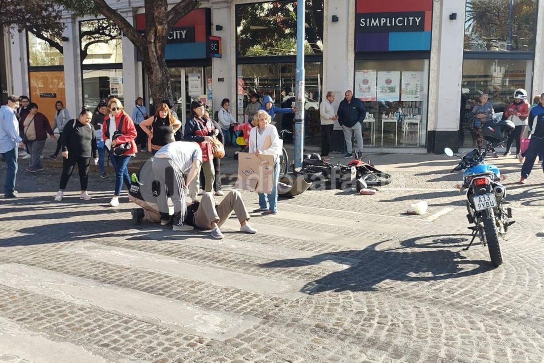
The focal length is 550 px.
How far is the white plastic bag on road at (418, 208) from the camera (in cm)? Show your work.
Opposite edges: (406, 212), (428, 205)
Real span ≈ 36.9 cm
Span in the image = √((428 - 406)² + (212 - 205)²) = 23 px
Distance = focal length · real span / span in the image = 550 · 36.9 / 23 = 882.4 cm
